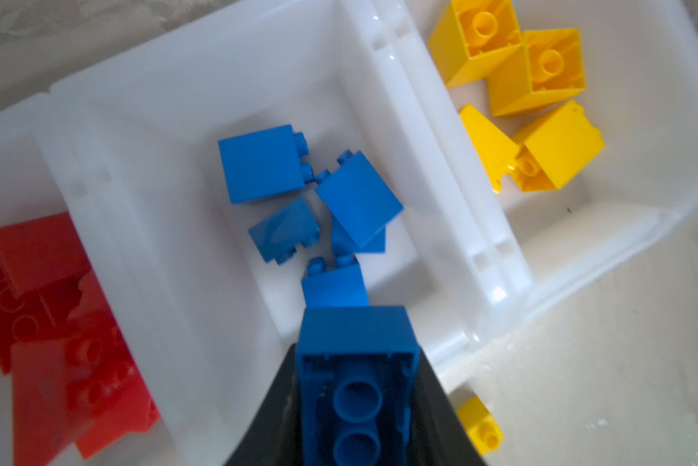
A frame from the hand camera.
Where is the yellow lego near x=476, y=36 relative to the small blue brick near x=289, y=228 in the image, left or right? right
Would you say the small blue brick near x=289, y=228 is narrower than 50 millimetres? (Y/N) Y
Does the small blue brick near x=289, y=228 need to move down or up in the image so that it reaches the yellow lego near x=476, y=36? up
